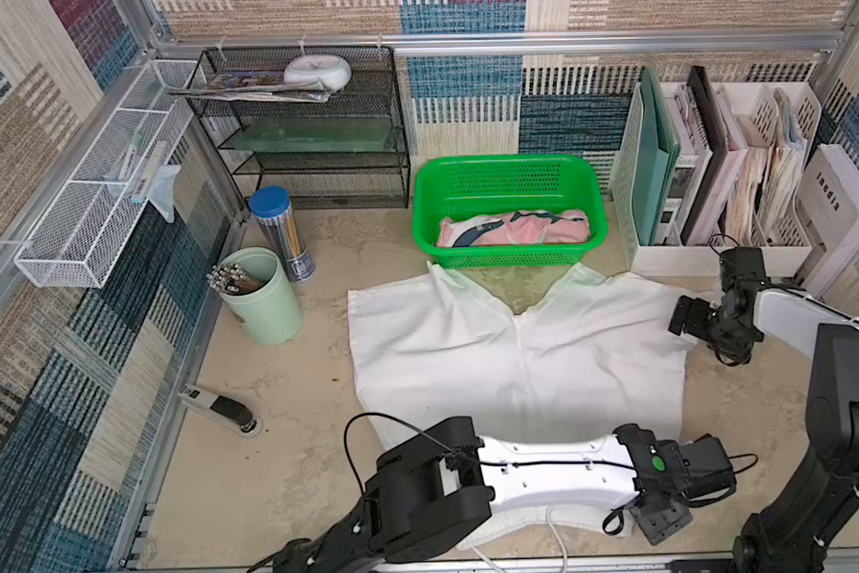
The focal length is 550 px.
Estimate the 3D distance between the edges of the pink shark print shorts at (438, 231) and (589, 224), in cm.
29.7
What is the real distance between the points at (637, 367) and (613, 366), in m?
0.043
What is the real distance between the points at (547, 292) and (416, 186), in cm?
34.2
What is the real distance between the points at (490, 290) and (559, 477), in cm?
57.2
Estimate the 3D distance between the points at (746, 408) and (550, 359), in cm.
33.7
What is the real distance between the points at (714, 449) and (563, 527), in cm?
29.1
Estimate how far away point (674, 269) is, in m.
1.072
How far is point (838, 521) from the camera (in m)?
0.583
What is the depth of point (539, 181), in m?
1.212
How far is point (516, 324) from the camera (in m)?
0.995
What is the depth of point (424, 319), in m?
1.028
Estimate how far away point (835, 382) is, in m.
0.511
